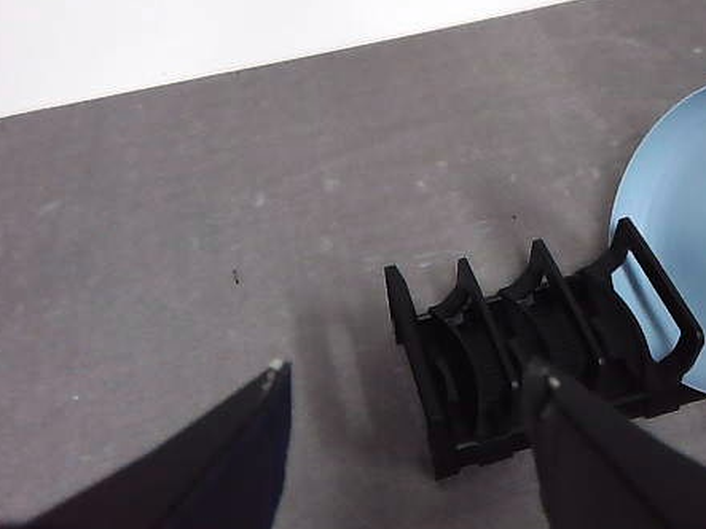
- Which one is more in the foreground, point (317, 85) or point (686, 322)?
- Point (686, 322) is closer to the camera.
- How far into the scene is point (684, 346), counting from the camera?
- 448 mm or so.
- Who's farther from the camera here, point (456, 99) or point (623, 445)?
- Looks like point (456, 99).
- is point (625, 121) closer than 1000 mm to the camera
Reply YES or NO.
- YES
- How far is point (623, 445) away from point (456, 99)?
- Best guess: 660 mm.
